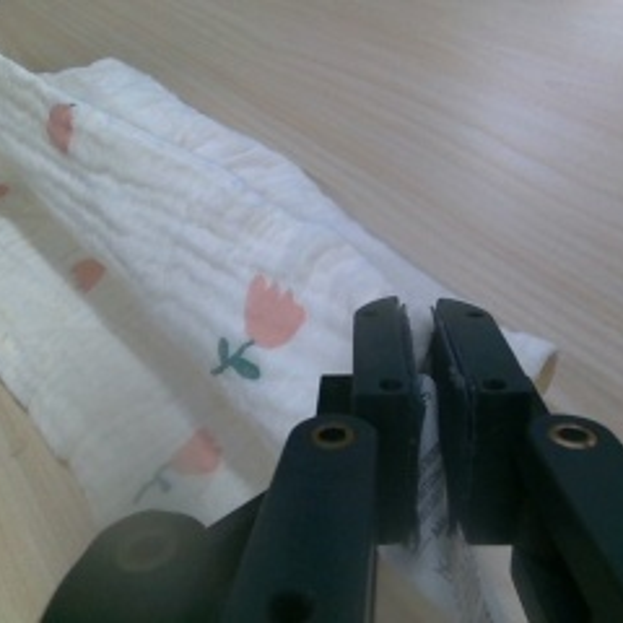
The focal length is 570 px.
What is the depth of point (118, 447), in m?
0.175
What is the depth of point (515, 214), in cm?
21.9
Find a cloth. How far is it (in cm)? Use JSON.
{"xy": [149, 271], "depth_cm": 17.9}
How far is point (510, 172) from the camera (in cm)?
23.5
